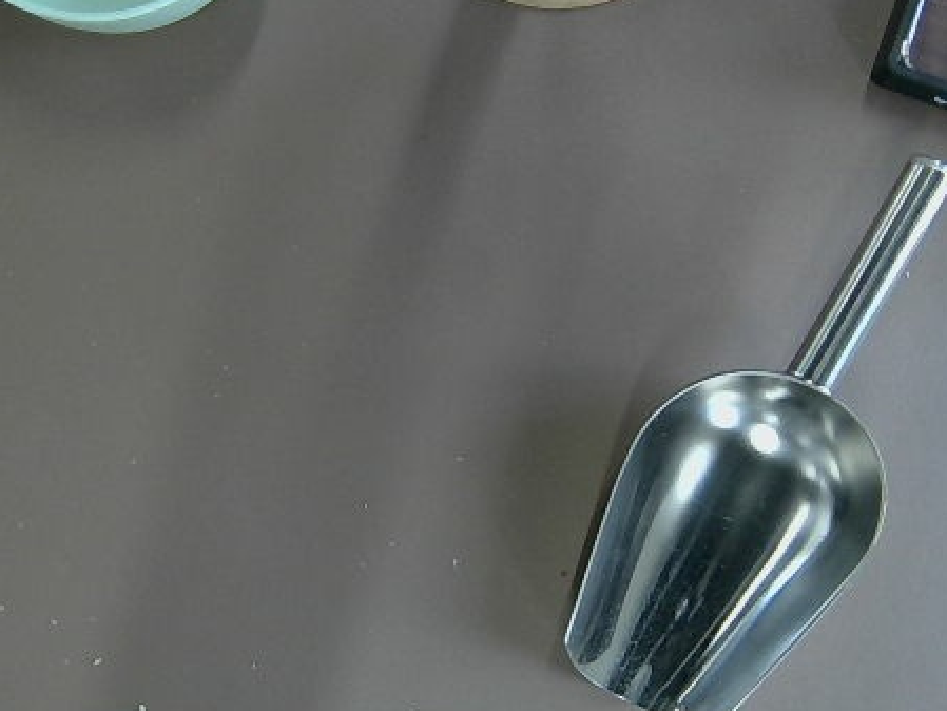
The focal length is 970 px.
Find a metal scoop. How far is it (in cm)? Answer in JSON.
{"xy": [745, 505], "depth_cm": 37.9}
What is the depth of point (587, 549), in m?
0.404
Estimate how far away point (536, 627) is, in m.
0.402
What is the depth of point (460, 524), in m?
0.405
